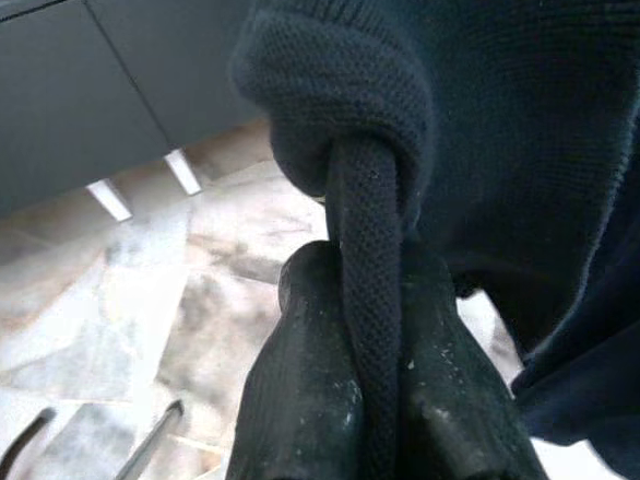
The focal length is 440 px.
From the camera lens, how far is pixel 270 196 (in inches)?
42.34

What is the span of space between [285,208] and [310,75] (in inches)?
38.95

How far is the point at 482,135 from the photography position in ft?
0.300

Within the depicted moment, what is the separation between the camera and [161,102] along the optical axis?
0.810 meters

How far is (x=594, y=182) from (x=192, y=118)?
33.51 inches

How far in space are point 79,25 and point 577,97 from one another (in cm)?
76.9

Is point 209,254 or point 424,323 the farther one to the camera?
point 209,254

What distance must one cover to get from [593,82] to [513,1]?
0.020m

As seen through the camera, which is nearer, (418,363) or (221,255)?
(418,363)

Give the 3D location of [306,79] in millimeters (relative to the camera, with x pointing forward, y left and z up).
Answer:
(62, 2, 22)

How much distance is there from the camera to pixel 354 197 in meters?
0.062

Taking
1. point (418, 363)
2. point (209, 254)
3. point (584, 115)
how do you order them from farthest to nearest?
point (209, 254) > point (584, 115) > point (418, 363)

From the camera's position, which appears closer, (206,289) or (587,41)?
(587,41)

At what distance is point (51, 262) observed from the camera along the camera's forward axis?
1056 mm

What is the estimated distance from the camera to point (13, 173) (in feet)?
2.718

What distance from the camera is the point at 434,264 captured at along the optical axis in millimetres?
76

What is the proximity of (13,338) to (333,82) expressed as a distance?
113.4 centimetres

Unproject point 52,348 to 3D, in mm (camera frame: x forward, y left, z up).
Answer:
(922, 561, -228)

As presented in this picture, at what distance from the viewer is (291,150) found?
0.232 feet

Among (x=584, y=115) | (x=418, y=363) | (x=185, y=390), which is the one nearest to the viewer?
(x=418, y=363)

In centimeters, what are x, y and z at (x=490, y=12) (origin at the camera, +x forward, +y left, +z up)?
(7.7, -3.0, 4.0)

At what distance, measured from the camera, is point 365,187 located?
0.062 metres

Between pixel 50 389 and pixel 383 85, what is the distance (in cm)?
102.2
